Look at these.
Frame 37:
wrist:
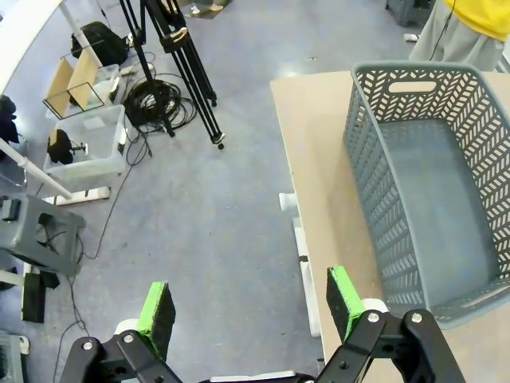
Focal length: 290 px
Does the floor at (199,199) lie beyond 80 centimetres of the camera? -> Yep
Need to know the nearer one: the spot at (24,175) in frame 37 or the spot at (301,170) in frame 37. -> The spot at (301,170) in frame 37
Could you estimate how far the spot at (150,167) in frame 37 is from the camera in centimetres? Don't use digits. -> One hundred forty-eight centimetres
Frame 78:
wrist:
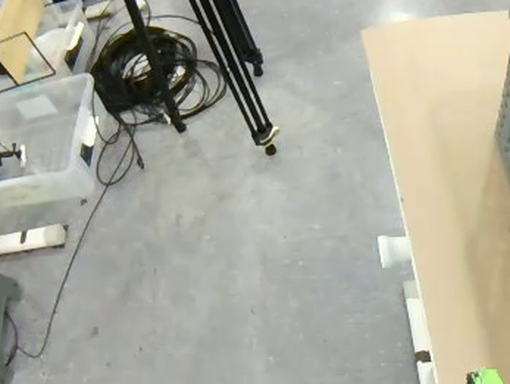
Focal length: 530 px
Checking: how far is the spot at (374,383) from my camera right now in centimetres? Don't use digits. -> One hundred fourteen centimetres
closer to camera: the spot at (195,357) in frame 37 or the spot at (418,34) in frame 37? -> The spot at (195,357) in frame 37
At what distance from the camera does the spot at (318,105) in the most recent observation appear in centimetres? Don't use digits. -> One hundred fifty-four centimetres
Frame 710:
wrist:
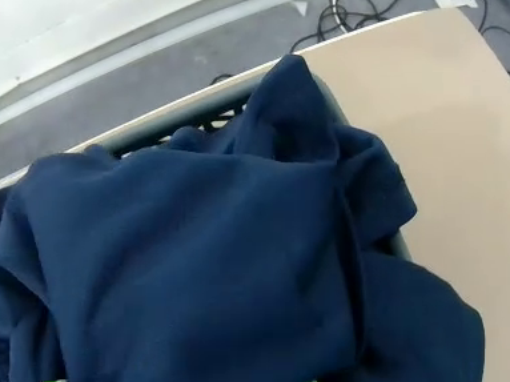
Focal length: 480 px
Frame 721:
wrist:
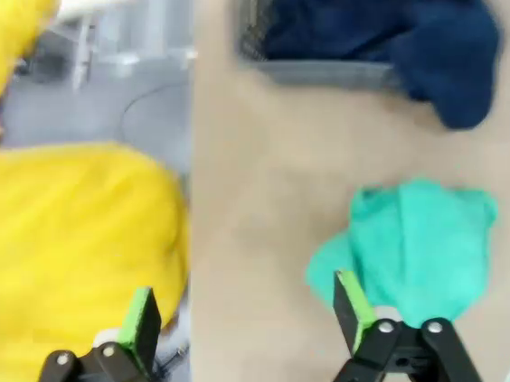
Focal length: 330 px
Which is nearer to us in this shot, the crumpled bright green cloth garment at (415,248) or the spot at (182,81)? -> The crumpled bright green cloth garment at (415,248)
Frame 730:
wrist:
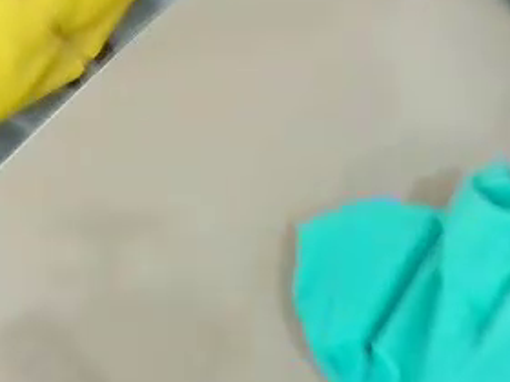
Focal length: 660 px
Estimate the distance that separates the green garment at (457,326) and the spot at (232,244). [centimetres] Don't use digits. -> Nineteen centimetres
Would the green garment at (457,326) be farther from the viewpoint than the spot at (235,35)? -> Nope
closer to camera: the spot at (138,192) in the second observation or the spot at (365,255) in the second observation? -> The spot at (365,255) in the second observation
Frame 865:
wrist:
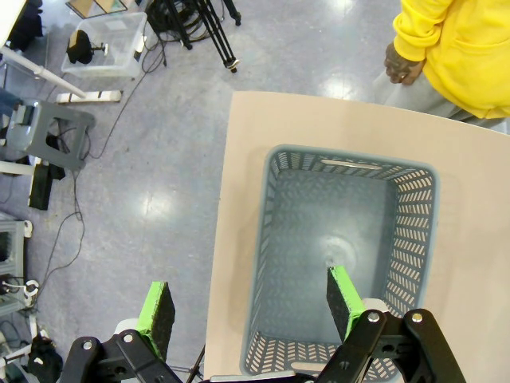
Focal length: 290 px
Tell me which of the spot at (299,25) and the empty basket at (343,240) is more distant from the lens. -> The spot at (299,25)
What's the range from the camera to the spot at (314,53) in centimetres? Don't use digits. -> One hundred thirty-five centimetres
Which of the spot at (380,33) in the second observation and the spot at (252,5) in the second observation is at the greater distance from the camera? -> The spot at (252,5) in the second observation
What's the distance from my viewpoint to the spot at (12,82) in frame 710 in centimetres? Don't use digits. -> One hundred fifty-four centimetres
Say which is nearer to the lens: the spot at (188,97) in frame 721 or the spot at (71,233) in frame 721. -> The spot at (71,233) in frame 721
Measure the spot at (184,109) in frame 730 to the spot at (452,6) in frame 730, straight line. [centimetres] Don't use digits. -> Twenty-four centimetres
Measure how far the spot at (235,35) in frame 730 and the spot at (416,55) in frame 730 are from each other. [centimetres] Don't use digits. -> Fifteen centimetres
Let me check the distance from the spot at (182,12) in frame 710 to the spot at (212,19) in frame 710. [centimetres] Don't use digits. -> Ten centimetres
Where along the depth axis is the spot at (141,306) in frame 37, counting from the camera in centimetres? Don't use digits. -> One hundred nineteen centimetres
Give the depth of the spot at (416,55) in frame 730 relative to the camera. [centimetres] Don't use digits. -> Fifty-two centimetres
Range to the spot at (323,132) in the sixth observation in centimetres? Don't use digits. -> Forty-five centimetres
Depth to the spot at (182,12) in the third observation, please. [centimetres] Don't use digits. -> One hundred fifty-three centimetres
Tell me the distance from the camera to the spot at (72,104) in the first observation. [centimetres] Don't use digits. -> One hundred fifty-two centimetres
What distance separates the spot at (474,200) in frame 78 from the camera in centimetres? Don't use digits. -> Thirty-eight centimetres
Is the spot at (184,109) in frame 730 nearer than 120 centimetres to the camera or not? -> Yep
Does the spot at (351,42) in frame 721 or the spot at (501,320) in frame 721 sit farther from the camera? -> The spot at (501,320) in frame 721
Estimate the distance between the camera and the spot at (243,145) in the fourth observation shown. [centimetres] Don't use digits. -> Forty-nine centimetres
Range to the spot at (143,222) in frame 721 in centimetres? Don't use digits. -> Fifty-two centimetres
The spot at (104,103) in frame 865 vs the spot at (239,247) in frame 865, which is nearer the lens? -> The spot at (239,247) in frame 865
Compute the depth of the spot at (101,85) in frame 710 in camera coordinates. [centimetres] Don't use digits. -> One hundred fifty-seven centimetres
